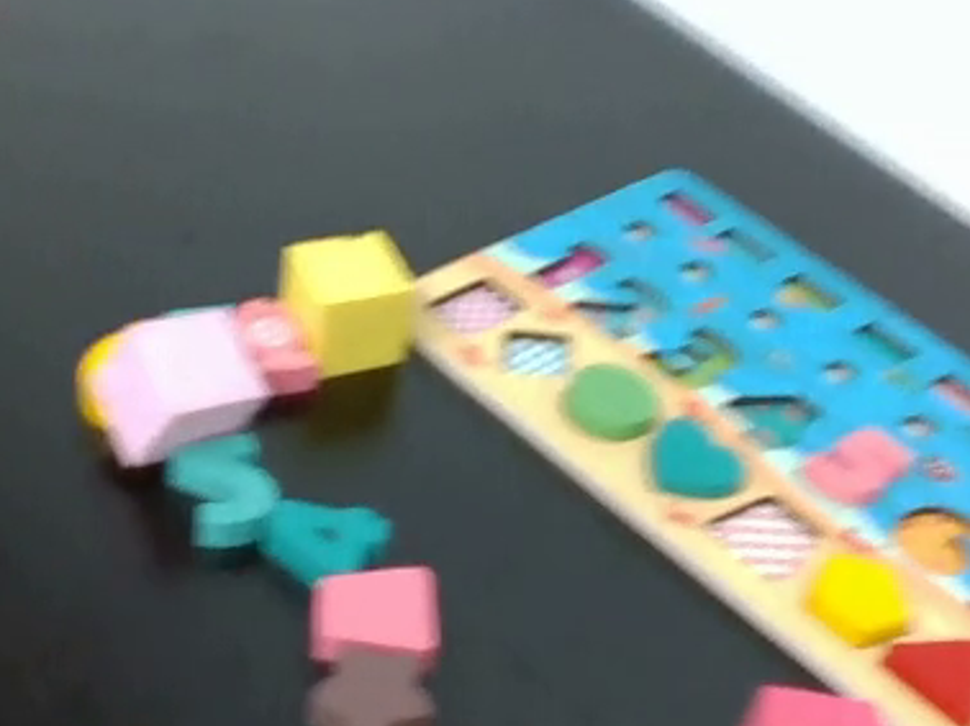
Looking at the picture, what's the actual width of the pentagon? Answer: 0.032 m
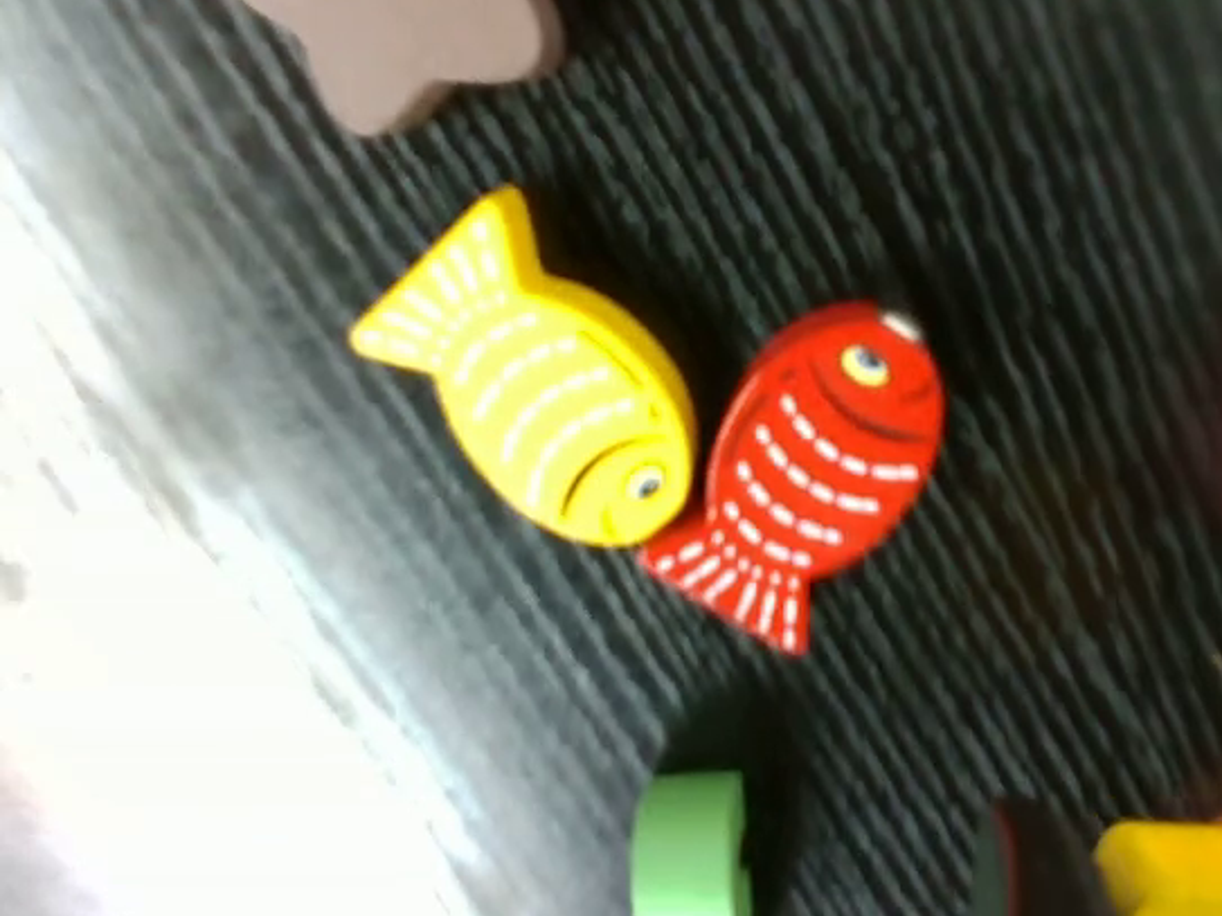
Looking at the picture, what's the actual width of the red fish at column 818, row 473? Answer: 0.024 m
